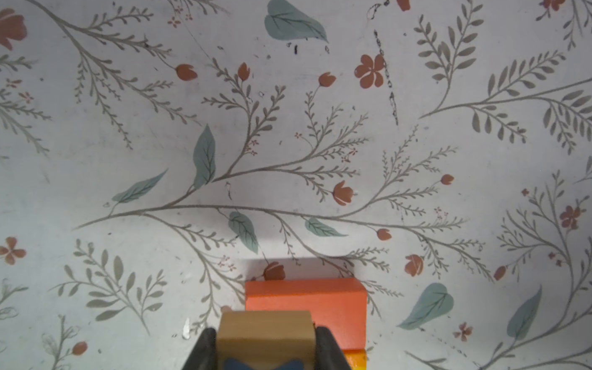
Compute the depth of the spot at pixel (310, 93) in camera coordinates. Reply in plain English.
Answer: Roughly 14.5 cm from the viewpoint.
How far from the spot at pixel (76, 352) is the spot at pixel (323, 210)? Reply in plain English.
Answer: It comes to 14.3 cm.
Judging from the image, how far is the spot at pixel (97, 21) from the spot at pixel (242, 332)? Reply in plain English.
Answer: Somewhere around 14.1 cm.
How far away does the spot at pixel (160, 37) sit from the point where this was shot? Reply in plain English.
Answer: Around 12.8 cm.
What distance separates the spot at pixel (421, 338) from the camera? Reply in plain English.
Answer: It's 16.9 cm away.
Estimate the true distance between the spot at pixel (310, 93) and the spot at pixel (160, 37). Reply in plain English.
Answer: Straight line: 7.6 cm.
What is the depth value of the spot at pixel (242, 332)? Reply in plain English.
Answer: Close to 8.3 cm.
